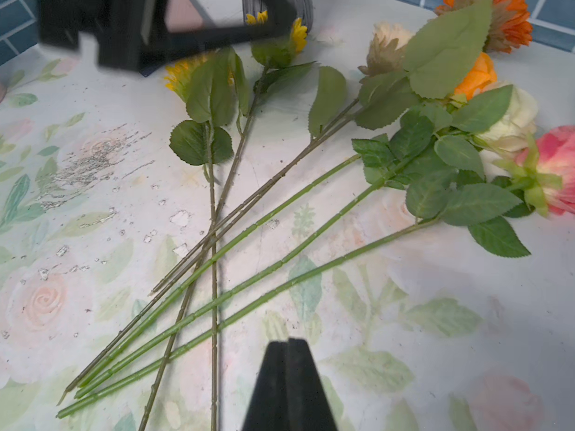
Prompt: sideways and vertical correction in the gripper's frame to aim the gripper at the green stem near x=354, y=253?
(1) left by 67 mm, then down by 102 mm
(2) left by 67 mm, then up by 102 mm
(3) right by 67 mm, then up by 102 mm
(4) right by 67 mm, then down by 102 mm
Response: (4) right by 67 mm, then down by 102 mm

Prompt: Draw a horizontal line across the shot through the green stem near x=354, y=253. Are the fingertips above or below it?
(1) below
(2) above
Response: (1) below

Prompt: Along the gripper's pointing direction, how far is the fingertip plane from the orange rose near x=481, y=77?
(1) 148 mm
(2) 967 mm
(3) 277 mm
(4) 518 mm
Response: (3) 277 mm

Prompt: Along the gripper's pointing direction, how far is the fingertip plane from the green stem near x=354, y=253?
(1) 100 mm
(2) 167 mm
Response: (2) 167 mm

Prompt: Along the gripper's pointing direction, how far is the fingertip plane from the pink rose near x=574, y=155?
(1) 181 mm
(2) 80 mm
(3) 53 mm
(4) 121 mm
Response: (1) 181 mm

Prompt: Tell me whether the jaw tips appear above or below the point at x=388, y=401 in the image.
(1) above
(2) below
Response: (1) above

